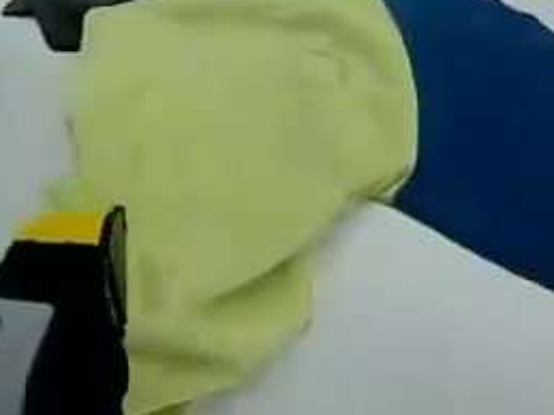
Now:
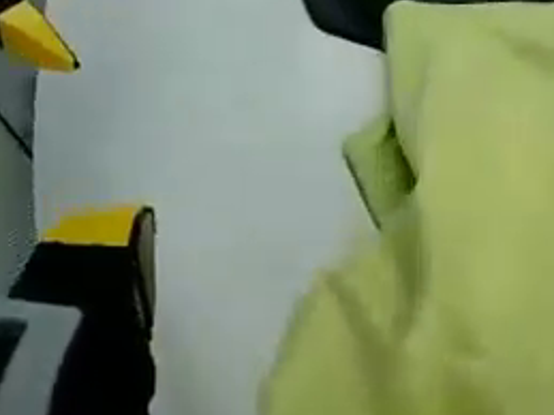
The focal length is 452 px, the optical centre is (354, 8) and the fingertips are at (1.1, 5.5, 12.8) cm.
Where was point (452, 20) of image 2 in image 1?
[128, 12]
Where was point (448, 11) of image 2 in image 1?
[125, 7]
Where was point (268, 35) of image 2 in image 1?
[24, 68]
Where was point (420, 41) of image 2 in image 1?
[108, 34]
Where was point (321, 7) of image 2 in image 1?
[56, 35]
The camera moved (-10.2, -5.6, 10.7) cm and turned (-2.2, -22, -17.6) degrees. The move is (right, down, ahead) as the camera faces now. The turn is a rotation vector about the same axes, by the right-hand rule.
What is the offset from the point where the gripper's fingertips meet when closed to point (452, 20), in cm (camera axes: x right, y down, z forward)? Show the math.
Match in image 1: (128, 12)
Lens distortion: too large to triangulate
Depth by eye ≈ 30.2 cm
Right of the camera = (x - centre x) × depth / focal length = (452 - 354) × 30.2 / 452 = 6.5 cm
Down from the camera = (y - centre y) × depth / focal length = (20 - 8) × 30.2 / 452 = 0.8 cm
From the fingertips = (right, down, depth) - fingertips = (6.5, 0.8, 30.2) - (1.1, 5.5, 12.8) = (5.4, -4.7, 17.4) cm
Between the fingers? no
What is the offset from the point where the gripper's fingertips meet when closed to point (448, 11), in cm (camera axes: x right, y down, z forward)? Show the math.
Match in image 1: (125, 7)
Lens distortion: too large to triangulate
Depth by eye ≈ 31.1 cm
Right of the camera = (x - centre x) × depth / focal length = (448 - 354) × 31.1 / 452 = 6.5 cm
Down from the camera = (y - centre y) × depth / focal length = (11 - 8) × 31.1 / 452 = 0.2 cm
From the fingertips = (right, down, depth) - fingertips = (6.5, 0.2, 31.1) - (1.1, 5.5, 12.8) = (5.4, -5.3, 18.3) cm
Between the fingers? no
